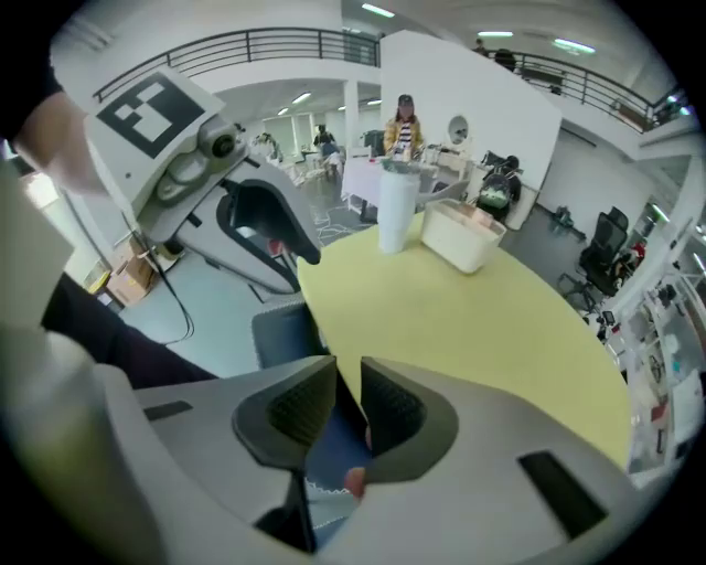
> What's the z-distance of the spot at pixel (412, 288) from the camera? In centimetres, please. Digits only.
42.4
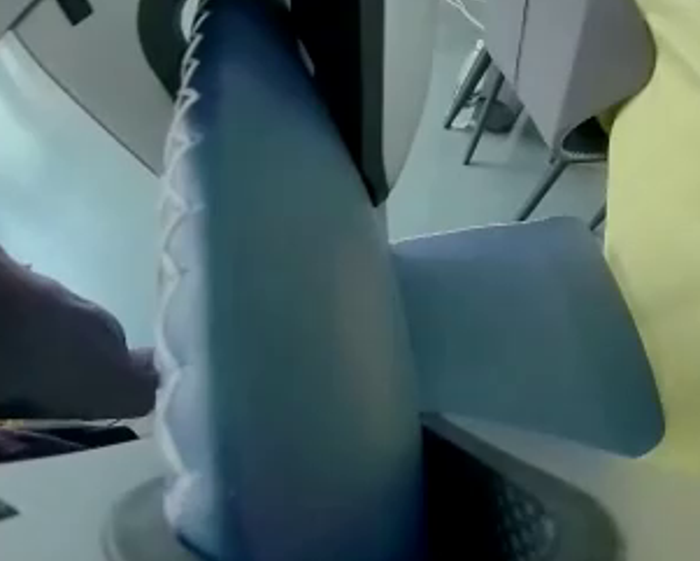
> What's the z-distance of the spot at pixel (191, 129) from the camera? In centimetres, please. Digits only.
10.4
